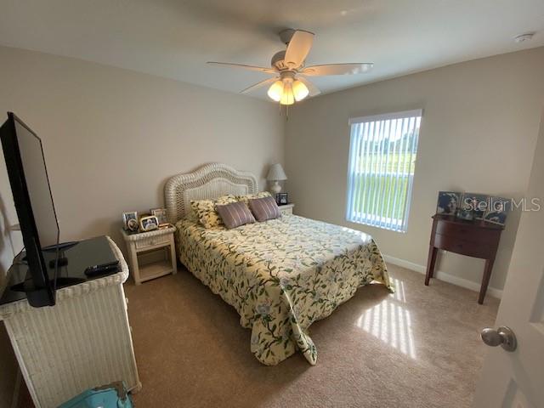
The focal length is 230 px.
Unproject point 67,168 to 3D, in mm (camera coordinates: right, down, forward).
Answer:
(-2052, -354, 2293)

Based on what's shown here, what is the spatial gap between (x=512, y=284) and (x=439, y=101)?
8.28 feet

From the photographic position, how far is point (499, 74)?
6.99ft

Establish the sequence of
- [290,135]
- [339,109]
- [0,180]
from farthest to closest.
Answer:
1. [290,135]
2. [339,109]
3. [0,180]

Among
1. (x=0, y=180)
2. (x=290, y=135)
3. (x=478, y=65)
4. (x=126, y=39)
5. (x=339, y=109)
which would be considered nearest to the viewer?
(x=0, y=180)

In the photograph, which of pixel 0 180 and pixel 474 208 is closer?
pixel 0 180

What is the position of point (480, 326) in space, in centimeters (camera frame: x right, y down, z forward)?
(177, 104, 193)

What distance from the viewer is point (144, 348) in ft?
5.65

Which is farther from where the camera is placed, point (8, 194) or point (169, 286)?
point (169, 286)

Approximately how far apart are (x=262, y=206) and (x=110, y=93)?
2088mm

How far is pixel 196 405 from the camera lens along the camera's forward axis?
134 cm

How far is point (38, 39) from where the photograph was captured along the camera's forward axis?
184 centimetres

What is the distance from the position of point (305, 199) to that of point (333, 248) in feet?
6.50

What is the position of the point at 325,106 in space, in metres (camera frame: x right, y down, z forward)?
(0.83, -1.49, 3.49)

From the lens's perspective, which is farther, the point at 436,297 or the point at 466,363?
the point at 436,297

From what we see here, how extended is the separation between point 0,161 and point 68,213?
33.3 inches

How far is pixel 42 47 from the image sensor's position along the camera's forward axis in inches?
77.8

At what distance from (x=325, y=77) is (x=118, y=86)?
231 cm

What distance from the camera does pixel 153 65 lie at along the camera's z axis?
7.80 ft

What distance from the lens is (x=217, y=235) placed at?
2.43 m

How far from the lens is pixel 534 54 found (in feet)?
6.41

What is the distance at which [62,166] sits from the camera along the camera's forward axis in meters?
2.27

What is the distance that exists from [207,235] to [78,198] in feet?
4.55
